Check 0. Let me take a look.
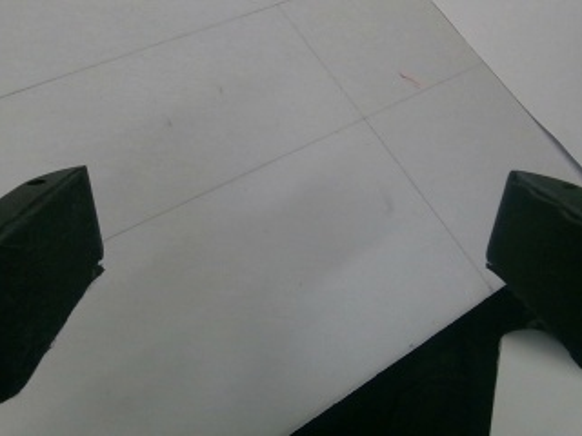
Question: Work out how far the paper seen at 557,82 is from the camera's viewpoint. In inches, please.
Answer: 10 inches

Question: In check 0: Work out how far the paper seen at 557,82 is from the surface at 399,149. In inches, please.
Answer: 5 inches

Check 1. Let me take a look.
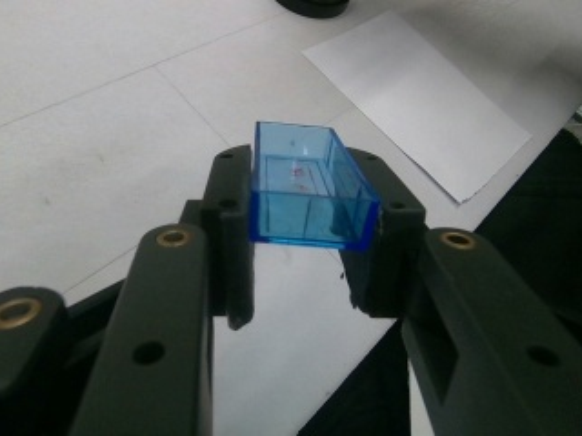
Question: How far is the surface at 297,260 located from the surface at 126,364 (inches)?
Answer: 6 inches

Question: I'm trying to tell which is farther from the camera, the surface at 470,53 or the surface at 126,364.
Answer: The surface at 470,53

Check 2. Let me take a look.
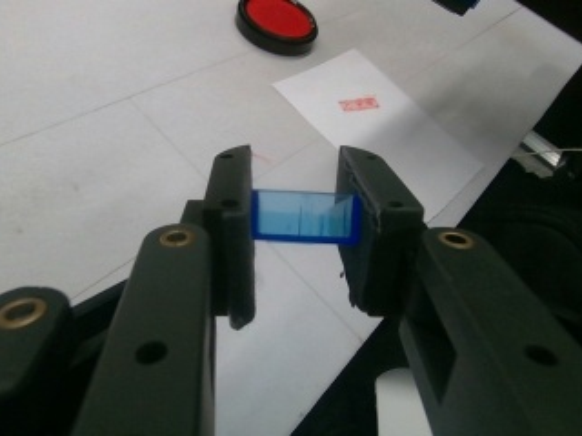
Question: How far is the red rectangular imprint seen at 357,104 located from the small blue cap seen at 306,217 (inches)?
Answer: 9 inches

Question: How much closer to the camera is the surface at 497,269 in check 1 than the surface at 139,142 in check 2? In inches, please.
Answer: 6 inches

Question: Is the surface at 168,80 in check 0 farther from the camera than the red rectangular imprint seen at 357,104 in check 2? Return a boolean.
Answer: False

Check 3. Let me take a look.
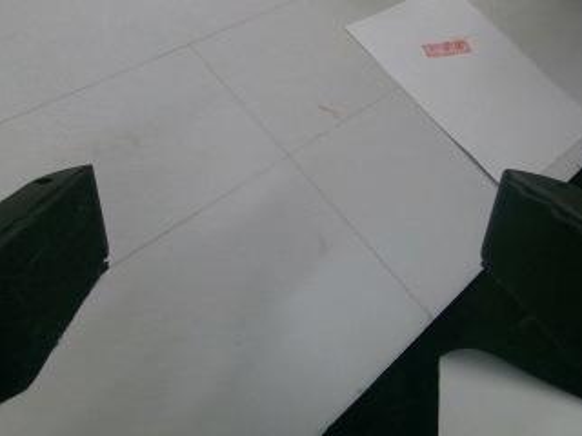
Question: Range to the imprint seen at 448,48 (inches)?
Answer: 11 inches

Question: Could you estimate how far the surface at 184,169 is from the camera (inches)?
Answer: 8 inches

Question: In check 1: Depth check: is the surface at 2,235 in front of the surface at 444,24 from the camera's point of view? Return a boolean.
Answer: True

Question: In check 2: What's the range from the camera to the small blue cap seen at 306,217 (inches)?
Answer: 4 inches

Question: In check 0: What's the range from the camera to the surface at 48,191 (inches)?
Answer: 3 inches

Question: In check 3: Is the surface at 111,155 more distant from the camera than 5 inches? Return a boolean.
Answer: True

